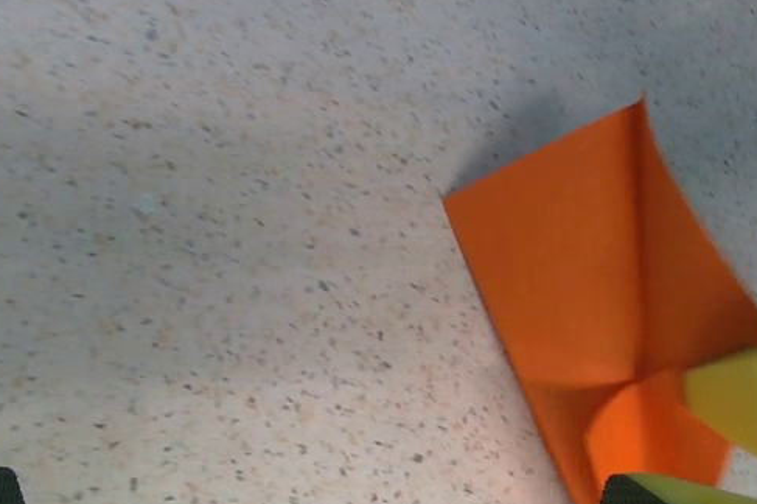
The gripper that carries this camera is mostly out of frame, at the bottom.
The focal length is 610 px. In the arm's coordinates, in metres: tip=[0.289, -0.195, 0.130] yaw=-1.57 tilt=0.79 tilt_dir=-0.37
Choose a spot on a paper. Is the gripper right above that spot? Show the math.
Paper: at (589, 249)
Where the gripper would land: (188, 461)
Gap right in the picture ≈ 0.147 m
Gap up in the picture ≈ 0.080 m
Picture right, in the arm's axes = (cos(yaw), sin(yaw)) = (cos(-1.57), sin(-1.57)) = (0.001, -1.000)
Picture up, in the arm's axes = (-sin(yaw), cos(yaw)) = (1.000, 0.001)
Move = gap right × picture right + gap up × picture up = 0.147 × (0.001, -1.000) + 0.080 × (1.000, 0.001) = (0.080, -0.147) m
New position = tip + move = (0.289, -0.195) + (0.080, -0.147) = (0.369, -0.342) m
Length of the move = √(0.080² + (-0.147)²) = 0.167 m
Lined up (within 0.02 m)? 0.167 ≥ 0.02, so no
